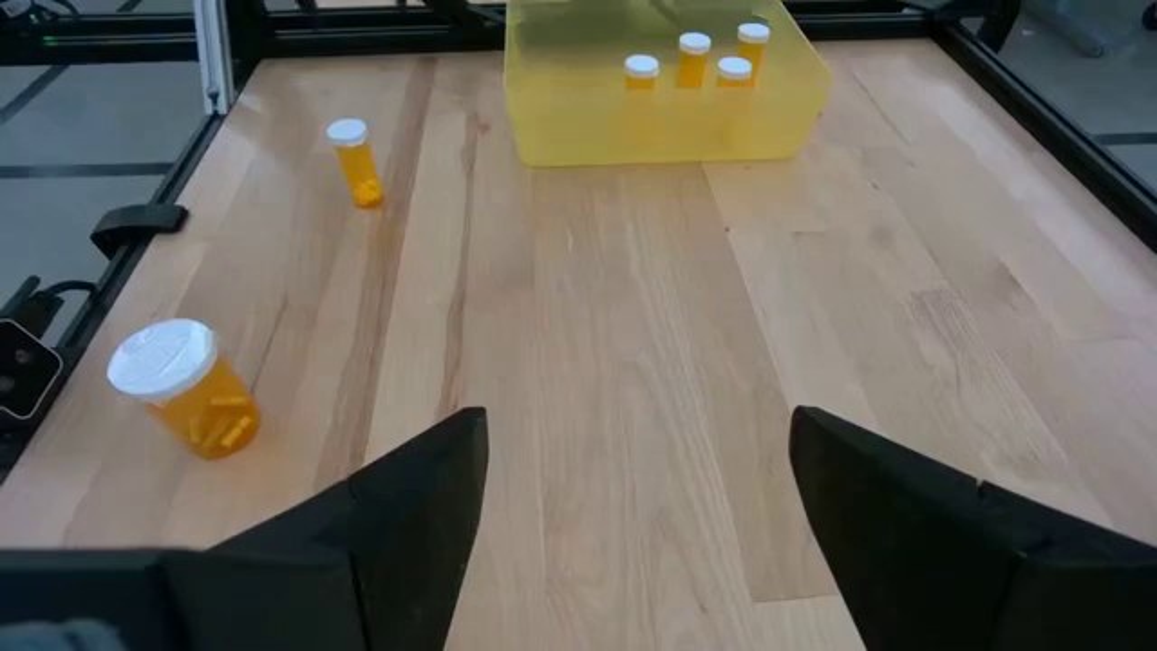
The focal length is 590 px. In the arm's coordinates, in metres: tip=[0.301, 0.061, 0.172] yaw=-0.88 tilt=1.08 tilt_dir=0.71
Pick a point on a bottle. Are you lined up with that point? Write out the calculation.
Bottle: at (348, 132)
Where the gripper would land if it went straight down: below the image
Gap right in the image ~ -0.176 m
Gap up in the image ~ 0.306 m
Image right, in the arm's axes = (cos(yaw), sin(yaw)) = (cos(-0.88), sin(-0.88)) = (0.637, -0.771)
Image up, in the arm's axes = (-sin(yaw), cos(yaw)) = (0.771, 0.637)
Move = gap right * image right + gap up * image up = -0.176 * (0.637, -0.771) + 0.306 * (0.771, 0.637) = (0.124, 0.331) m
Goal = tip + move = (0.301, 0.061) + (0.124, 0.331) = (0.425, 0.392) m
Length of the move = sqrt(0.124**2 + 0.331**2) = 0.353 m
Lined up (within 0.02 m)? 0.353 >= 0.02, so no
